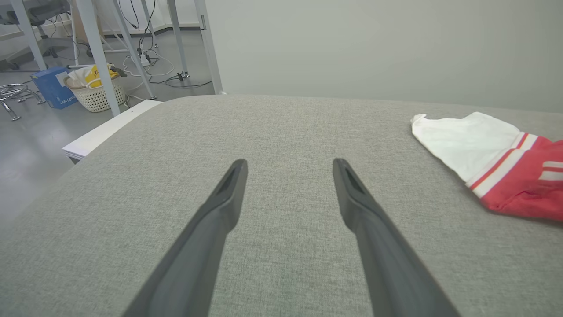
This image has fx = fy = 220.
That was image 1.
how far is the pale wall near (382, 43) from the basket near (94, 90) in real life around 52.0 in
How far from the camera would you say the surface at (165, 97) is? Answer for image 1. around 49.4 in
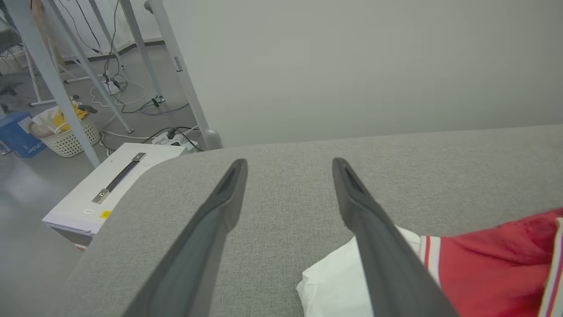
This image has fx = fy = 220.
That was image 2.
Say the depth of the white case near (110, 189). around 23.6 in
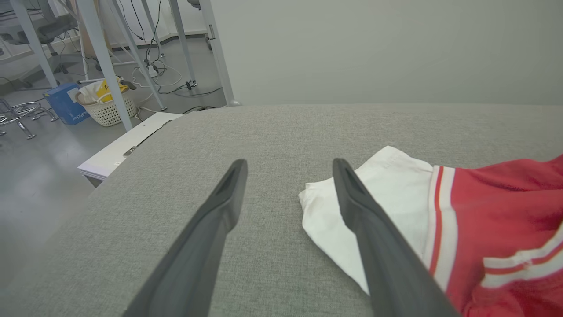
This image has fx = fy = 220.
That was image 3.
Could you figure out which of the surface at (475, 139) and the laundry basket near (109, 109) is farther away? the laundry basket near (109, 109)
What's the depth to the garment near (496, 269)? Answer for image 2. around 7.0 in
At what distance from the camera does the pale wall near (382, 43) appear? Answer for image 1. around 20.1 in
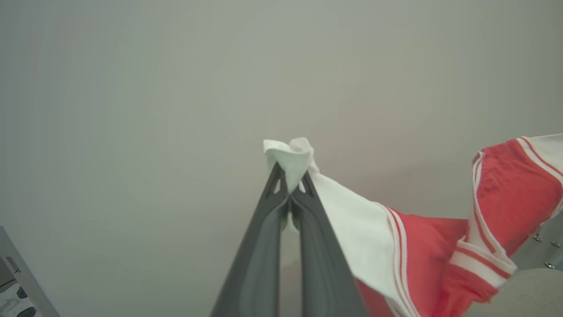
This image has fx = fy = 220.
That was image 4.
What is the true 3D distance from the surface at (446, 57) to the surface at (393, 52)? around 4.1 in
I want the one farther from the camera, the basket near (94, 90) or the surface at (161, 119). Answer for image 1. the basket near (94, 90)
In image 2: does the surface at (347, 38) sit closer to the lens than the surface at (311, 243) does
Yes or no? no
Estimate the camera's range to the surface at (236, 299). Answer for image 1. around 5.6 in
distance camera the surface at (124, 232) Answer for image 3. around 8.0 in
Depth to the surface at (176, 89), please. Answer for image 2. around 60.9 in
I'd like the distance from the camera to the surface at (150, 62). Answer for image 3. around 77.3 in
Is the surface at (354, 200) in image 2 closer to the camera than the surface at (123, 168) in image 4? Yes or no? yes
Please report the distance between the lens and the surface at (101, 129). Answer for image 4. around 10.2 in
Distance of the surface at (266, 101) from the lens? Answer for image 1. around 14.7 in
